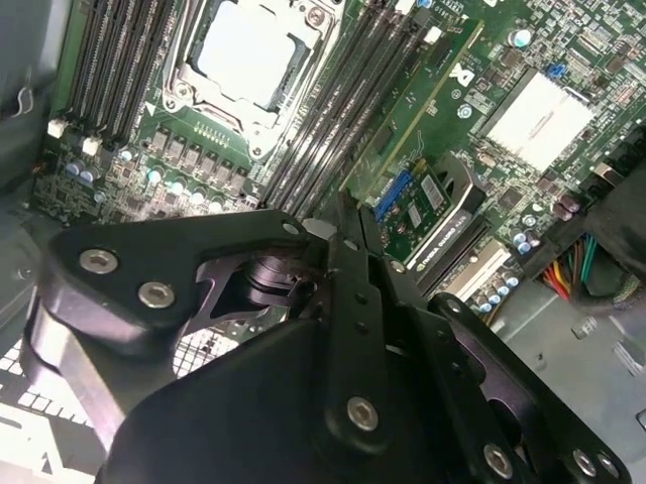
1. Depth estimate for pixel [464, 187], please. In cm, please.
roughly 19 cm
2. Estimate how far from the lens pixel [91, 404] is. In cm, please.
roughly 7 cm
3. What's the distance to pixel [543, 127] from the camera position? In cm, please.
roughly 22 cm
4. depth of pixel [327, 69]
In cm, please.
roughly 22 cm
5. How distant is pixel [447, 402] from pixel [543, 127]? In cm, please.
roughly 20 cm
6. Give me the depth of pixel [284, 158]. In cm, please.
roughly 25 cm
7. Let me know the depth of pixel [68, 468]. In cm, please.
roughly 16 cm
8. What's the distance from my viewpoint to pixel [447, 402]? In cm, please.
roughly 8 cm
